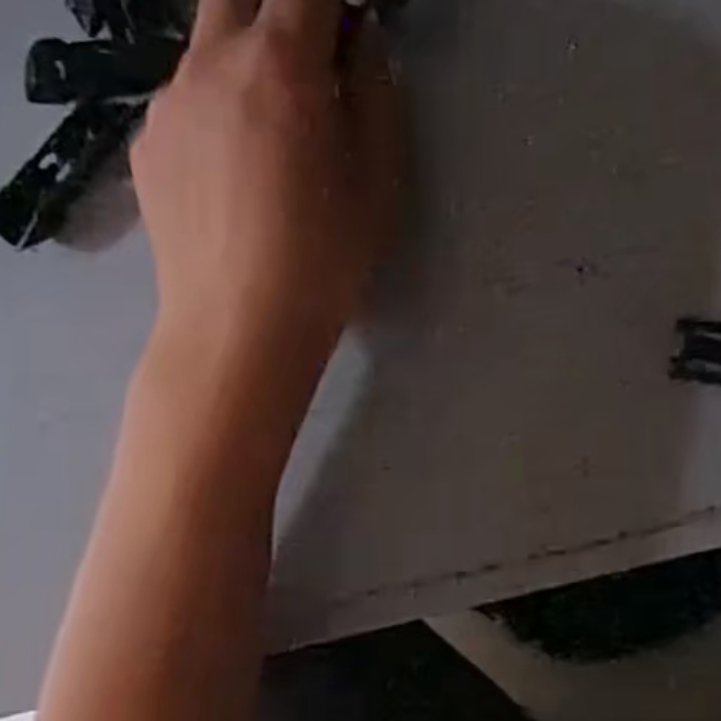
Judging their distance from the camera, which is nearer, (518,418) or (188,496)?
(188,496)

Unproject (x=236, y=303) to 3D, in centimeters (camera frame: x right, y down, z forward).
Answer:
(-3.4, -1.6, 26.1)

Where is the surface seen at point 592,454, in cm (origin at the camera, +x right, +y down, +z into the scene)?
(7.5, 3.0, 29.9)

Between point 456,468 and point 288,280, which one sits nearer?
point 288,280

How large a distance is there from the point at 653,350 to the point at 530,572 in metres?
0.082

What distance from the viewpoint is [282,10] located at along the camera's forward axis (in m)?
0.251

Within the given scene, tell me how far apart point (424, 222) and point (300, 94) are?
0.231ft

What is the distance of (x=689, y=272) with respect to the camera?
0.292 m

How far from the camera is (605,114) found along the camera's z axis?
0.302 meters

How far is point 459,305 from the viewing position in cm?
30.7

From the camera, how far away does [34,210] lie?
332 millimetres

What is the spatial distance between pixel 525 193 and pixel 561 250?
0.022 meters

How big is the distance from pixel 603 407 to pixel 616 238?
55 millimetres

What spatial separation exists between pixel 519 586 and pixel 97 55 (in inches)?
9.00

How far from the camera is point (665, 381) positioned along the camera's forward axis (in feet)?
0.953

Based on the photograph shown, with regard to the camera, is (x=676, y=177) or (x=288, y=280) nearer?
(x=288, y=280)

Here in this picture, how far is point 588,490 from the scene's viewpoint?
299 mm

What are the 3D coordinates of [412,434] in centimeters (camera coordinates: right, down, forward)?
(1.7, 2.4, 30.7)

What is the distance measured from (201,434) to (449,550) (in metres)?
0.093

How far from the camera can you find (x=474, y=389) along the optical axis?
308mm

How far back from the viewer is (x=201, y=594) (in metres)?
0.266
